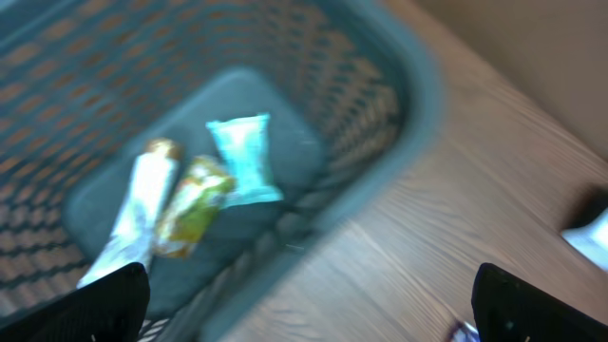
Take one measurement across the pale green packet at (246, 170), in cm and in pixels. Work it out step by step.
Real size ≈ 12.0 cm
Edges: (238, 119), (251, 202)
Apparent size = √((251 − 238)² + (202 − 119)²) = 84 px
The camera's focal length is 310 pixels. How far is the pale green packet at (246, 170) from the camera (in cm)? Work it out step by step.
Distance = focal length × real size ÷ apparent size = 310 × 12.0 ÷ 84 = 44.3 cm
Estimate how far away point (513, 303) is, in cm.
7.2
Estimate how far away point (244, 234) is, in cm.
44.1
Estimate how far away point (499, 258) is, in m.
0.49
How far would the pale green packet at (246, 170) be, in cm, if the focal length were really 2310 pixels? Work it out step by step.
Distance = focal length × real size ÷ apparent size = 2310 × 12.0 ÷ 84 = 330.0 cm
